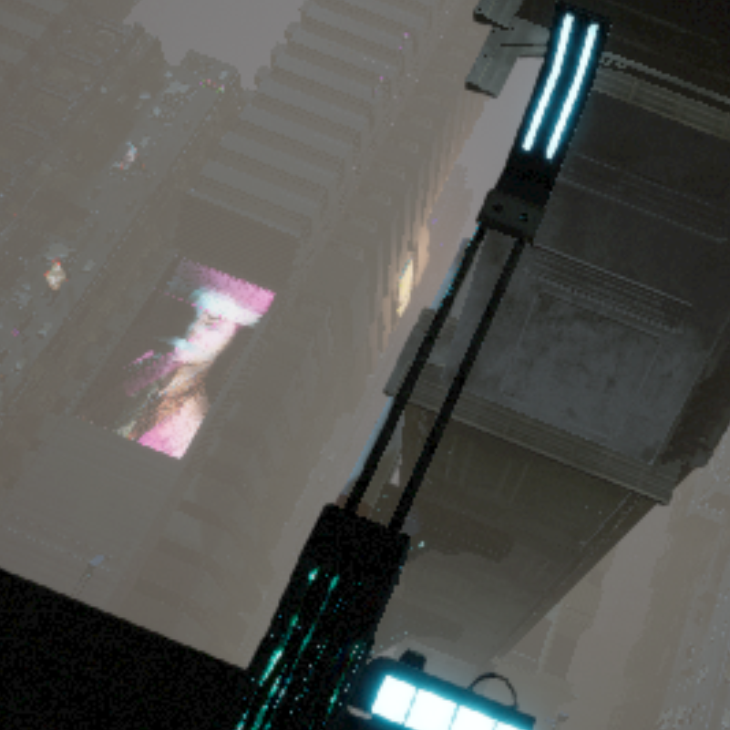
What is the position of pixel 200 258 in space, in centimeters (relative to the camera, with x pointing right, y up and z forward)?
(-1193, 796, 6923)

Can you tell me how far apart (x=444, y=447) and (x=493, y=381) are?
3.10m

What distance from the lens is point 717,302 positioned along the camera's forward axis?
13.5 m

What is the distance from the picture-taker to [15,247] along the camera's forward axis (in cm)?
7174

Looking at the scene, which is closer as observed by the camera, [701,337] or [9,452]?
[701,337]

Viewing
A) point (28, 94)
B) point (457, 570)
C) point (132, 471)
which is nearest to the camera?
point (457, 570)

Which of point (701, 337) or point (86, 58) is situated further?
point (86, 58)

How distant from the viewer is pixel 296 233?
218 ft

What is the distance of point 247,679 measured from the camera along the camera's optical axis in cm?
530

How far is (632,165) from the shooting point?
42.6ft

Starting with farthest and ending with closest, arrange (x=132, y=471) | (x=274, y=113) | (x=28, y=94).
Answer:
(x=28, y=94) → (x=274, y=113) → (x=132, y=471)

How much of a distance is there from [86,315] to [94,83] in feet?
64.2

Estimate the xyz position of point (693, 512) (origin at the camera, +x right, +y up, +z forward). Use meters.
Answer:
(27.78, -12.51, 70.31)

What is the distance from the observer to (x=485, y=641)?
35687 mm

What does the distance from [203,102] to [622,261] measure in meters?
69.2

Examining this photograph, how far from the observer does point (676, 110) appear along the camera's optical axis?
12544 mm

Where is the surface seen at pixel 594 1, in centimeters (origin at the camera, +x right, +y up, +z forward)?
(299, 468, 1110)

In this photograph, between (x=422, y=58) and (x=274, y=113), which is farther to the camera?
(x=422, y=58)

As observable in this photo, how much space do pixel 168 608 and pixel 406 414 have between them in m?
46.0

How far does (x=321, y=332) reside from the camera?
7055 centimetres

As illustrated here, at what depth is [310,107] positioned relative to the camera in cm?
7160

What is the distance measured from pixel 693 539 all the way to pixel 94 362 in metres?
52.3

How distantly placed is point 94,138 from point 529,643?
5417cm
